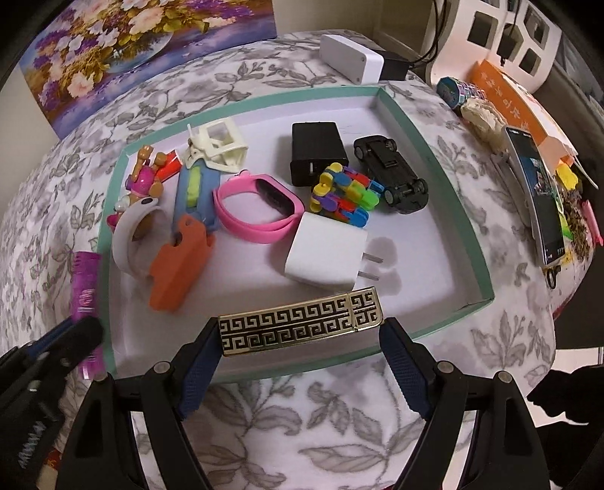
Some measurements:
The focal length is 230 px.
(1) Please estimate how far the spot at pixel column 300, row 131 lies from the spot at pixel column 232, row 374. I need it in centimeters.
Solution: Roughly 19.0 cm in a straight line.
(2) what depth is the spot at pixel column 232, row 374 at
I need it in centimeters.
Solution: Depth: 13.8 cm.
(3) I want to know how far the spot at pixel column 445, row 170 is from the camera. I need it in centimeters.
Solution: It's 18.8 cm away.
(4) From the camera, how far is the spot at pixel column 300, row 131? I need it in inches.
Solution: Around 6.6 in.
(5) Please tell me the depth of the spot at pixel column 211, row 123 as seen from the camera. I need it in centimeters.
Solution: The spot at pixel column 211, row 123 sits about 17.2 cm away.
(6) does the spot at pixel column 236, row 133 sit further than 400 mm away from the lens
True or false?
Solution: false
